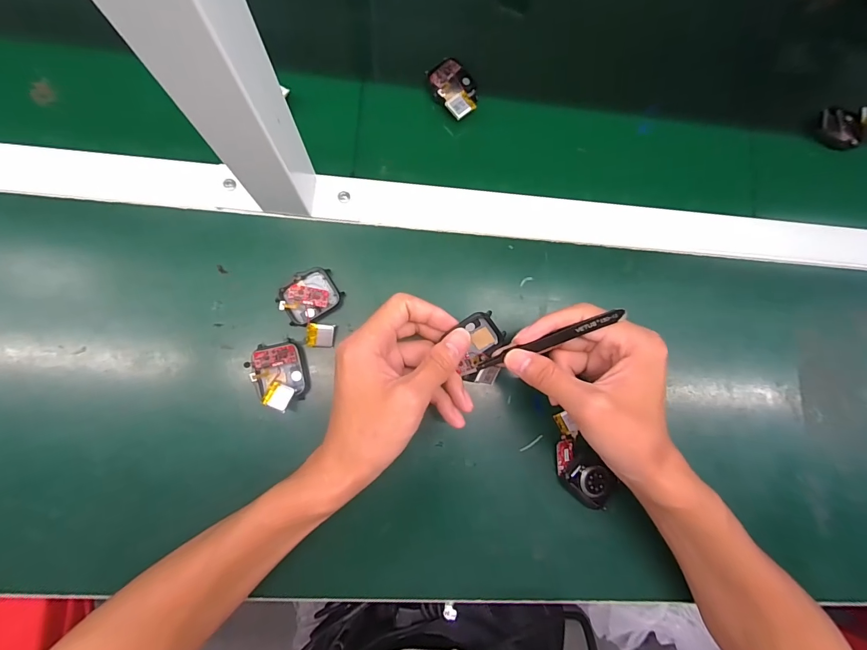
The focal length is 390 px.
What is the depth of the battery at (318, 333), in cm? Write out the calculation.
Edges: (305, 335), (335, 335)
True size ~ 2.4 cm
Size in the image = 335 - 305 = 30 px
Depth = focal length * true size / size in the image = 390 * 2.4 / 30 = 31.2 cm
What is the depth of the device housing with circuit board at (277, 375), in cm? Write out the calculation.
Edges: (258, 345), (288, 407)
True size ~ 5.3 cm
Size in the image = sqrt((288 - 258)**2 + (407 - 345)**2) = 69 px
Depth = focal length * true size / size in the image = 390 * 5.3 / 69 = 30.0 cm
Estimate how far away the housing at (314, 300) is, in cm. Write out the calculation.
Edges: (278, 309), (331, 275)
True size ~ 5.1 cm
Size in the image = sqrt((331 - 278)**2 + (309 - 275)**2) = 63 px
Depth = focal length * true size / size in the image = 390 * 5.1 / 63 = 31.6 cm
